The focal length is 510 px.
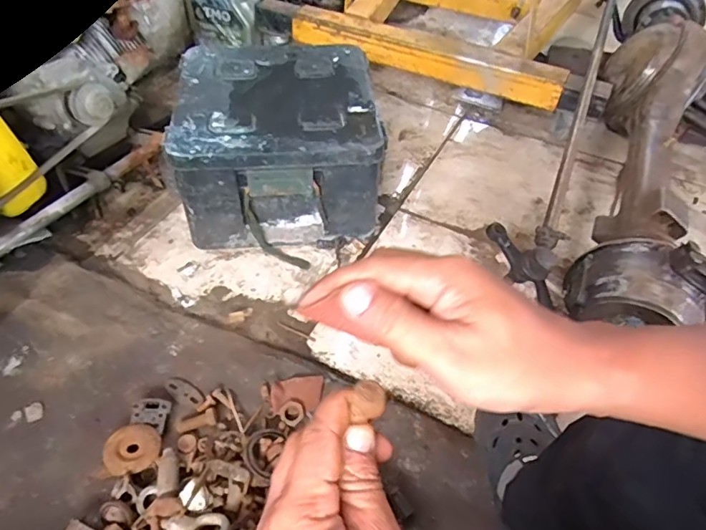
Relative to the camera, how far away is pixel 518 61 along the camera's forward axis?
1.106 m

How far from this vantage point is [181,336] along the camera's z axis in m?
0.811

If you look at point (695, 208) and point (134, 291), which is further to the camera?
point (695, 208)

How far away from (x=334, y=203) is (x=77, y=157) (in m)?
0.462

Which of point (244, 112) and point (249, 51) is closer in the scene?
point (244, 112)

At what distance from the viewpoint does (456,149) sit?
1.190m

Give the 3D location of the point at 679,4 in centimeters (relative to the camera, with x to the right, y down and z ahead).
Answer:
(79.0, -63.0, 123.9)

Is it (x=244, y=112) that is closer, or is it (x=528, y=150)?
(x=244, y=112)

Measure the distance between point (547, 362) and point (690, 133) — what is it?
115.3 centimetres

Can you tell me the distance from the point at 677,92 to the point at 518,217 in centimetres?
40.1

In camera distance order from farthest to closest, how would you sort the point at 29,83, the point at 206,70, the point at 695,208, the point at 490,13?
1. the point at 490,13
2. the point at 695,208
3. the point at 206,70
4. the point at 29,83

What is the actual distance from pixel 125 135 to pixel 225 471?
0.664 meters

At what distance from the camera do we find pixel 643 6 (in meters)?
1.307

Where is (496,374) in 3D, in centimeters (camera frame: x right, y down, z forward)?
(6.5, 5.0, 23.3)

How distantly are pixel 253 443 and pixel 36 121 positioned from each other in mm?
644

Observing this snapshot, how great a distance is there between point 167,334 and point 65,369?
0.153 m

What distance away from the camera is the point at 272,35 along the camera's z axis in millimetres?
1280

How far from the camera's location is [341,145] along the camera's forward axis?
0.841 meters

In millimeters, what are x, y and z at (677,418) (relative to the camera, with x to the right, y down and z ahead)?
(157, 74, 247)

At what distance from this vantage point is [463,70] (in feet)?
3.722

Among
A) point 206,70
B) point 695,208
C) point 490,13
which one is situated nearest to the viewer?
point 206,70

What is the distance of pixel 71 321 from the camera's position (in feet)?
2.676

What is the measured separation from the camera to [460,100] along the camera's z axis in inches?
51.18
